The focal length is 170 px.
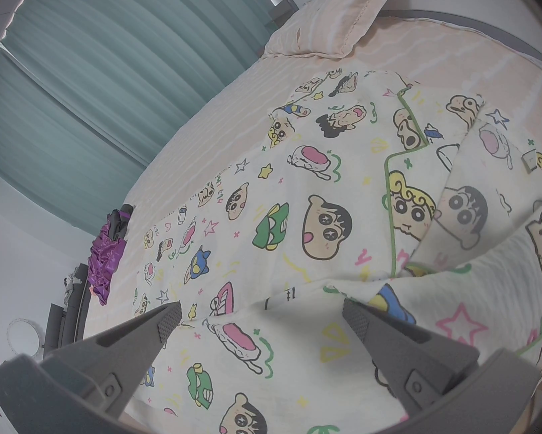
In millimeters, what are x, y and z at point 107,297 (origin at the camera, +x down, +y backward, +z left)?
(281, -409, 561)

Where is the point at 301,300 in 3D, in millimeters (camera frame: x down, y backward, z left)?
(55, -107, -20)

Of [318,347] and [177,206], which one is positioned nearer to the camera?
[318,347]

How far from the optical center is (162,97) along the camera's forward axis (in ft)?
3.448

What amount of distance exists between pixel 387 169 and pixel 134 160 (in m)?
1.889

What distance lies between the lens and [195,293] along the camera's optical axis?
183 millimetres

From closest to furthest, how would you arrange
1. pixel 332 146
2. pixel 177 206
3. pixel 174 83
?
1. pixel 332 146
2. pixel 177 206
3. pixel 174 83

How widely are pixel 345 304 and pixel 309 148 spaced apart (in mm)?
150

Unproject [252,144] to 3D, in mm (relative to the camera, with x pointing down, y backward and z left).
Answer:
(-123, -278, 29)

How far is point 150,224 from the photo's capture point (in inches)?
16.18

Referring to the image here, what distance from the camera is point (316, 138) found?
184 mm

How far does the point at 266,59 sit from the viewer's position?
655mm

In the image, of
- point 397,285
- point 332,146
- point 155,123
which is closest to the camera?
point 397,285

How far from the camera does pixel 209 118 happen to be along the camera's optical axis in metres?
0.620

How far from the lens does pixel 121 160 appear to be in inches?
49.32

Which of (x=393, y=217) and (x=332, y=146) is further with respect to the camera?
(x=332, y=146)

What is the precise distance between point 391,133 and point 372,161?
0.117ft

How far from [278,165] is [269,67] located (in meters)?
0.605

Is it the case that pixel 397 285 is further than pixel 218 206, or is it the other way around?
pixel 218 206

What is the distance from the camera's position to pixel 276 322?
107 mm

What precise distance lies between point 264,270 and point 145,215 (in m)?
0.539

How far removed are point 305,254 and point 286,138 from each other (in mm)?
161

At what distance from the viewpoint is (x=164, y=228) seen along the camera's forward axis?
318 mm
